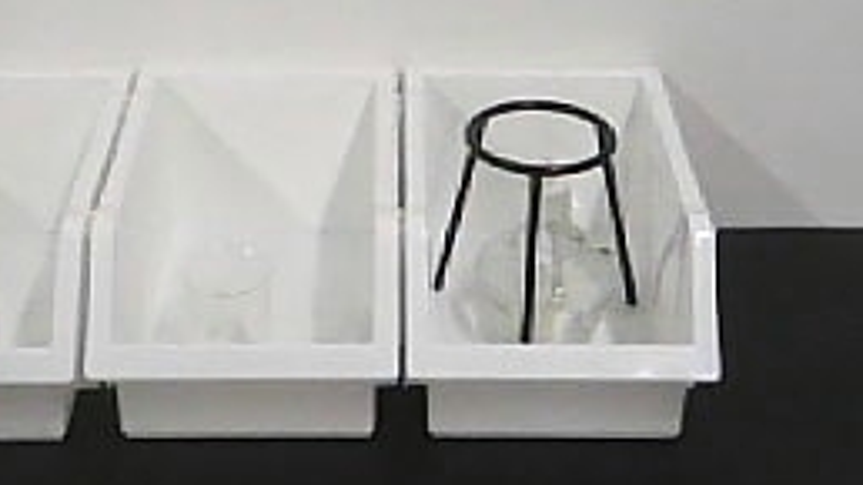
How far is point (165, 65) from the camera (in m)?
0.985
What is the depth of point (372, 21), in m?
0.978
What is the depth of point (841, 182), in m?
1.019
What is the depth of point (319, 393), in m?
0.826
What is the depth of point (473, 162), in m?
0.994
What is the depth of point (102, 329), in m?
0.808
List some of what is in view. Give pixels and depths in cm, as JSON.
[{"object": "small clear glass beaker", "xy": [229, 275], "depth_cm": 97.2}, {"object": "clear glass flask", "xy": [577, 306], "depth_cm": 91.0}]
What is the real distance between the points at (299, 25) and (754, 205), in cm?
30.5
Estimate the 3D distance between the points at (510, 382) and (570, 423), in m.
0.046
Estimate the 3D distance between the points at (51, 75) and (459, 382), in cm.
33.0
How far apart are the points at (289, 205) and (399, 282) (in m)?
0.208
